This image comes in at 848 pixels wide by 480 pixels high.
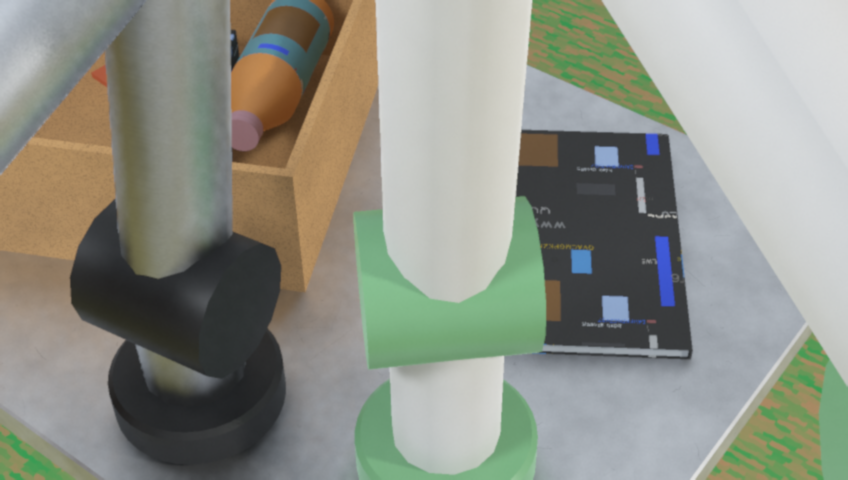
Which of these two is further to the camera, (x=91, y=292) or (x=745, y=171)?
(x=91, y=292)

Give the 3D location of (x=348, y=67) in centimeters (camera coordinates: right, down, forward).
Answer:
(-6.1, -14.0, 105.9)

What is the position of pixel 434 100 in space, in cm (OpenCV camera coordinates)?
(0.5, -6.5, 60.7)

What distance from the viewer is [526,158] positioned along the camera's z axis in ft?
3.615

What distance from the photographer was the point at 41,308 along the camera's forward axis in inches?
39.45

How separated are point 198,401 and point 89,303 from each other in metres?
0.106

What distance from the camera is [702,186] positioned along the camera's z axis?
1.091m

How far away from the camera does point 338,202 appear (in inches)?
42.61

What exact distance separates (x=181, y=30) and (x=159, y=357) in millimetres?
243

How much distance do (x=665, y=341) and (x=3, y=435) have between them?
135.3cm

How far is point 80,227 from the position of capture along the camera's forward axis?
100.9 centimetres

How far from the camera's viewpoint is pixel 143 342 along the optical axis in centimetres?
83.4

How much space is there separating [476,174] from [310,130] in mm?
335

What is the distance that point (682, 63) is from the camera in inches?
16.61

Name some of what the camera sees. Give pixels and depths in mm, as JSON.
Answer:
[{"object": "book", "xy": [607, 242], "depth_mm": 1030}]

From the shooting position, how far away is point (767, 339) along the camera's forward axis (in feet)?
3.190

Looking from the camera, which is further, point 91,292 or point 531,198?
point 531,198

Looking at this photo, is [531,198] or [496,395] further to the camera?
[531,198]
